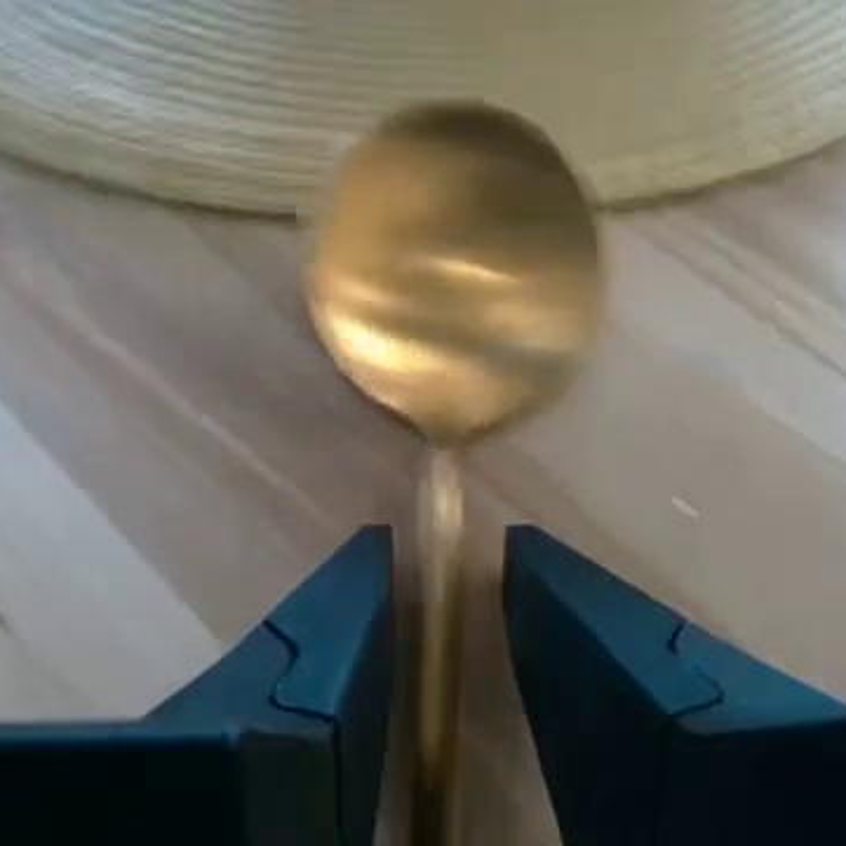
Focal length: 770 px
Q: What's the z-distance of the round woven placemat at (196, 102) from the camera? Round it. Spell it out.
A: sixteen centimetres
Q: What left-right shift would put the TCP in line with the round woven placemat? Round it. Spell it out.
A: five centimetres to the left
